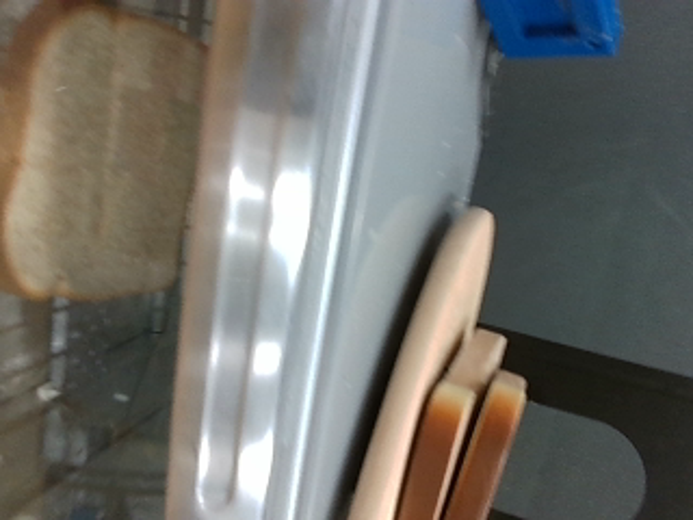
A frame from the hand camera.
Query: i need the depth for point 291,172
Answer in cm.
Result: 11.3 cm
Query: Depth of point 245,367 from the viewer? Answer in cm.
Result: 12.0 cm
Query: Is the gap between the camera and point 397,456 smaller than 34 cm? Answer yes or no.
Result: yes
Query: Estimate the distance between the camera and point 475,107. Answer in cm.
Result: 28.9 cm
Query: Point 126,408 or point 668,154, farther from camera?
Result: point 668,154
Query: Distance of point 642,321 from camera < 20 cm? Answer yes or no.
Result: no
Query: Give an estimate of the distance between point 642,321 and point 245,367. Answer in cm.
Result: 40.4 cm
